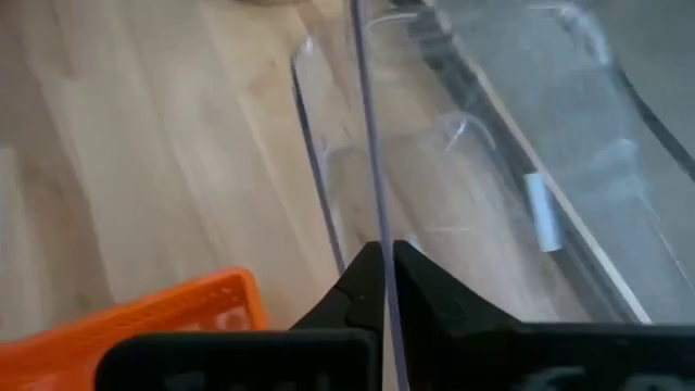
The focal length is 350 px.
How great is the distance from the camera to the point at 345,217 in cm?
27.9

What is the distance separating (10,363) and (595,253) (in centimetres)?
39.2

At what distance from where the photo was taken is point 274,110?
1.003 feet

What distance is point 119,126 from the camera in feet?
0.942

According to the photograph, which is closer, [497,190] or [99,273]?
[99,273]

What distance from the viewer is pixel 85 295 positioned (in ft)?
0.792

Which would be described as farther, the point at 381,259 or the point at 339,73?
the point at 339,73

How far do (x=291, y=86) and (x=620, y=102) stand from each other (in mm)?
321

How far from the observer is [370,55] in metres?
0.334

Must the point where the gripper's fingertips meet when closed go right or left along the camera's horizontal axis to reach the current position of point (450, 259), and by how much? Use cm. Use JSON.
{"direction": "right", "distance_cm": 6.5}

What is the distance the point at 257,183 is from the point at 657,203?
1.148ft

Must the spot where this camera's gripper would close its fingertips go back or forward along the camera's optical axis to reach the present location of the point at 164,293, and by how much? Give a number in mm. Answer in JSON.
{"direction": "forward", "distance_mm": 75}

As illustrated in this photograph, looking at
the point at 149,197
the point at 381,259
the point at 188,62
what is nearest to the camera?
the point at 381,259

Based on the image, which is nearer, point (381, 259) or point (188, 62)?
point (381, 259)

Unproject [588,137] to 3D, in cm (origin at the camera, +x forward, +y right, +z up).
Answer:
(32.5, 21.9, 5.3)

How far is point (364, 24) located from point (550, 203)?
9.51 inches

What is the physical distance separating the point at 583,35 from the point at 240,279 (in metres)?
0.412

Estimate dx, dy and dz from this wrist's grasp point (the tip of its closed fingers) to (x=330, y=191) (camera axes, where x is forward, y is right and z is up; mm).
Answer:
(176, -29, 21)

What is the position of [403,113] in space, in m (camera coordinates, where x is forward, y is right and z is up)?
(0.317, 0.045, 0.073)

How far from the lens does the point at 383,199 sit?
28.7 cm

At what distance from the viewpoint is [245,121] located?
30.0 cm

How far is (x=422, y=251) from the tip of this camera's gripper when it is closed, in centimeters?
17.4

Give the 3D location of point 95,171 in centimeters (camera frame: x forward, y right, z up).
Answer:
(27.2, -20.3, 1.9)

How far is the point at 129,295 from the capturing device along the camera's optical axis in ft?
0.801

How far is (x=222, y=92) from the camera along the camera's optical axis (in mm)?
307

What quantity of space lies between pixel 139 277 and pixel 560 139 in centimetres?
36.8

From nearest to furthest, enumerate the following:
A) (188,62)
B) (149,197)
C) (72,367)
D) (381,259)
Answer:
1. (381,259)
2. (72,367)
3. (149,197)
4. (188,62)
